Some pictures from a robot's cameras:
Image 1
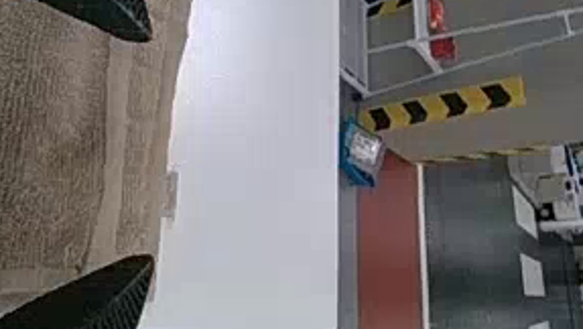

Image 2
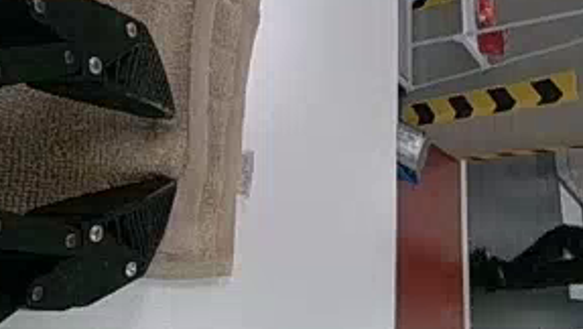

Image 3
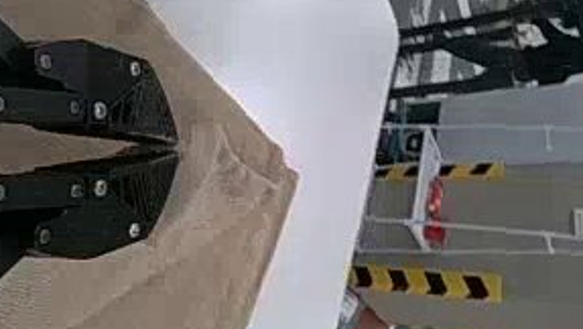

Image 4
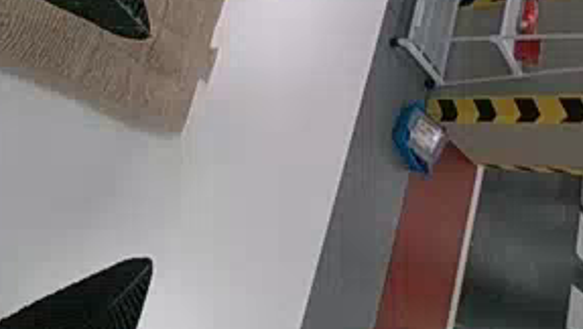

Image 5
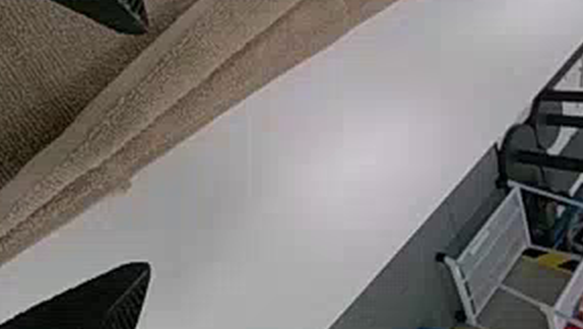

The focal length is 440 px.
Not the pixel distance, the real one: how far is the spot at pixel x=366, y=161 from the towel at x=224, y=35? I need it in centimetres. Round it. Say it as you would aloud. fifteen centimetres
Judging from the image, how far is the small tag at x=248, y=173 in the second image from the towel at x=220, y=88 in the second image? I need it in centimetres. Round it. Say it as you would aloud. five centimetres
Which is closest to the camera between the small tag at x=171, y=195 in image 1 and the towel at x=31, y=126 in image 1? the towel
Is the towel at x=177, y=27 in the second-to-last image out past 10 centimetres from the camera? yes
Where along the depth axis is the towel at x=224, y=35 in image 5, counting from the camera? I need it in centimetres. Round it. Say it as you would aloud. twenty-six centimetres
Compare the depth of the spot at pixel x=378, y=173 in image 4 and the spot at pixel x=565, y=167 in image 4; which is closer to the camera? the spot at pixel x=378, y=173 in image 4
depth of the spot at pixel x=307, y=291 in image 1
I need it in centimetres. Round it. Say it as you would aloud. thirty-four centimetres
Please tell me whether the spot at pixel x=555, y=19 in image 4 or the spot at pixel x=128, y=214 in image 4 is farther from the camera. the spot at pixel x=555, y=19 in image 4
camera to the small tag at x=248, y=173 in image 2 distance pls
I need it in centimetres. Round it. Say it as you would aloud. twenty-six centimetres
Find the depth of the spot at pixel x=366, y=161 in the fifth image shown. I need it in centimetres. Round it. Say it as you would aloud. thirty-five centimetres
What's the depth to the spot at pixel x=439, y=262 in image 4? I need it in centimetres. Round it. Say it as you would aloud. two hundred forty-seven centimetres
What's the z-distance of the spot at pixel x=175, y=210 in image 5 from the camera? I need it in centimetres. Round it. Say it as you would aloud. twenty-seven centimetres
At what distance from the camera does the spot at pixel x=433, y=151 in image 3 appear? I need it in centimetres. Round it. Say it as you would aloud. two hundred twenty-three centimetres
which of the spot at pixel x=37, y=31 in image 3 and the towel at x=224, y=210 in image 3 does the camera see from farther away the towel at x=224, y=210 in image 3
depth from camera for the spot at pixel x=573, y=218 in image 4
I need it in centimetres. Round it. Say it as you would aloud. five hundred seventeen centimetres
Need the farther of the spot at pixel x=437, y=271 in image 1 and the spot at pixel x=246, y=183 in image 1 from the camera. the spot at pixel x=437, y=271 in image 1
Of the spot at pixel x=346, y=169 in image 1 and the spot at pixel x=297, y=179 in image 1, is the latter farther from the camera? no
